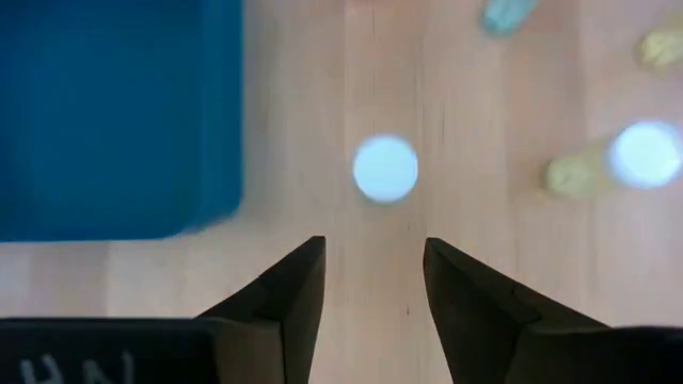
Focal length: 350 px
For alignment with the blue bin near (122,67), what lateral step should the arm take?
I'd say 14.9 cm left.
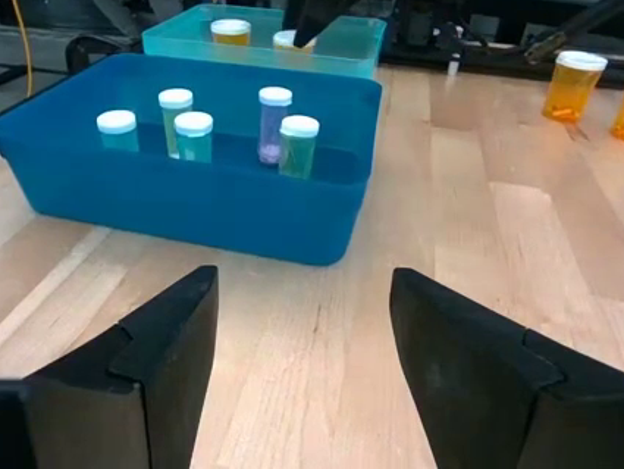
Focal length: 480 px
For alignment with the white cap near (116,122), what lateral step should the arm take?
I'd say 11.5 cm left.
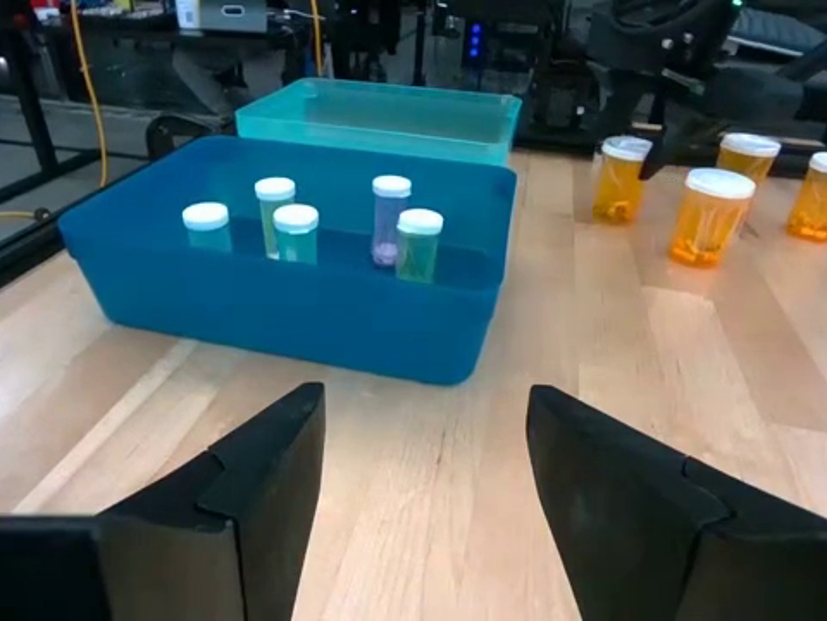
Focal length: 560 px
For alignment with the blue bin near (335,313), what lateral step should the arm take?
I'd say 3.3 cm left.
